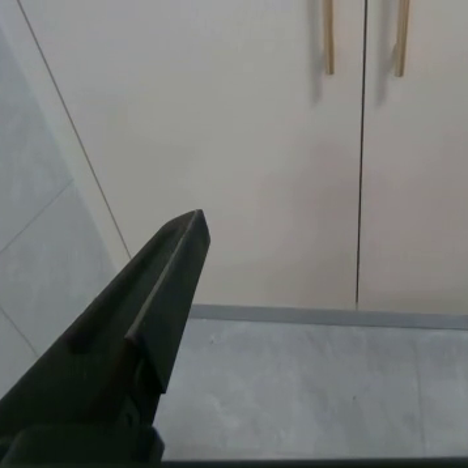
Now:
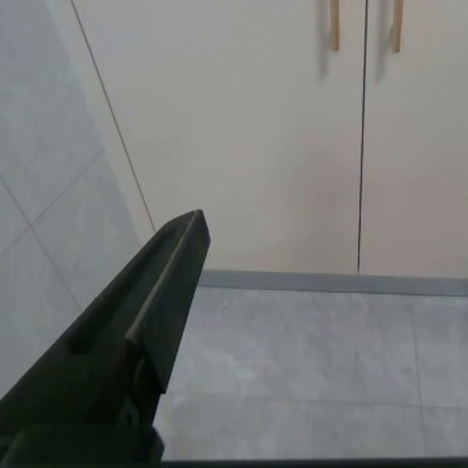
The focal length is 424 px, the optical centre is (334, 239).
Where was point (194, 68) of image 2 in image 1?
[168, 92]
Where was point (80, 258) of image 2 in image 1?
[42, 305]
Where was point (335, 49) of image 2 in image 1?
[329, 72]
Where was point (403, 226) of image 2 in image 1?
[406, 262]
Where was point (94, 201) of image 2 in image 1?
[60, 239]
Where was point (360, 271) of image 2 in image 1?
[358, 305]
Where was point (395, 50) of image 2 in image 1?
[398, 74]
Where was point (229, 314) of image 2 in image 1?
[217, 350]
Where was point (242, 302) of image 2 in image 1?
[231, 337]
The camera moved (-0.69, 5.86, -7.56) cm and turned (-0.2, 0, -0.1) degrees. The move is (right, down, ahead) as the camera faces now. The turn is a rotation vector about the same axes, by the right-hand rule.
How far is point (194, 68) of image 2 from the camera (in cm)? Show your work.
Match in image 1: (168, 92)
Lens distortion: small
Corrected for the turn = (168, 92) rotated by (0.2, 0, 0.1) degrees = (168, 90)
Parallax in x = 168 − 194 = -26 px
Pixels from centre = 168 − 334 = -166 px
Depth = (focal length × move right − pixels from centre × move ahead) ÷ parallax = (424 × (-0.69) − (-166) × (-7.56)) ÷ (-26) = (-292.56 − 1254.96) ÷ (-26) = -1547.52 ÷ (-26) = 59.5 cm
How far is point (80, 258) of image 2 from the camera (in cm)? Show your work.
Match in image 1: (42, 305)
Lens distortion: too large to triangulate
Depth by eye ≈ 64.2 cm
